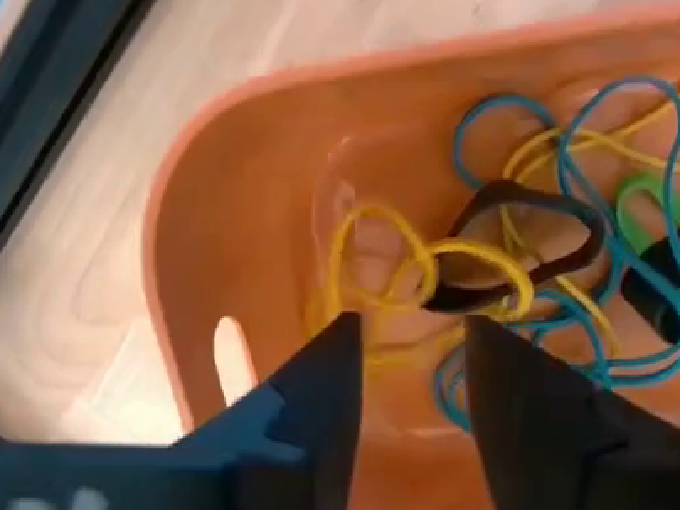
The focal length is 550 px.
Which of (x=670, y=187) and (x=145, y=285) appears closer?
(x=145, y=285)

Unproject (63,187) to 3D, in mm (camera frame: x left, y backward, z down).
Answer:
(92, -183, -22)

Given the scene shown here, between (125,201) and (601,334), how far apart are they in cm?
16.0

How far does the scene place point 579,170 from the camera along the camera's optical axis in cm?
15.3

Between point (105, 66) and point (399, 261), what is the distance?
0.356 feet

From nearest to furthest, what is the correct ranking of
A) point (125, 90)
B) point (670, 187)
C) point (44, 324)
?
point (670, 187), point (125, 90), point (44, 324)

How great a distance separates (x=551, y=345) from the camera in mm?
172

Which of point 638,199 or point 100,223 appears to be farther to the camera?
point 100,223

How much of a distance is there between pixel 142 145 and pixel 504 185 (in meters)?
0.113

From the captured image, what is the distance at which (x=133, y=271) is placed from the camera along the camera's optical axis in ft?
0.622

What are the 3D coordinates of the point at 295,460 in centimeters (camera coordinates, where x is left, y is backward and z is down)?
(0.5, -5.6, 2.1)

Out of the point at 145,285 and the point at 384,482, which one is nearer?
the point at 145,285

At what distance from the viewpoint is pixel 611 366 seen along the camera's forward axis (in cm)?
16.8

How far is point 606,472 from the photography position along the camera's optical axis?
0.201 feet

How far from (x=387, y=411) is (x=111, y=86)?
5.42 inches

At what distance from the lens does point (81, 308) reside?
0.645ft

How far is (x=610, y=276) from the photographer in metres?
0.162

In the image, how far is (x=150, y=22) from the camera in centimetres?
16.3

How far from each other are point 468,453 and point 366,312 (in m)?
0.061

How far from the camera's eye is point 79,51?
0.157 m

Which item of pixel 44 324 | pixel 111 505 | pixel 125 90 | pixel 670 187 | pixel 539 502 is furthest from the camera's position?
pixel 44 324

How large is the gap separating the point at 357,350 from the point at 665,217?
112 mm

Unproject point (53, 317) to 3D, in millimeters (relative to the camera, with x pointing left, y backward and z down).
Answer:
(103, -199, 22)
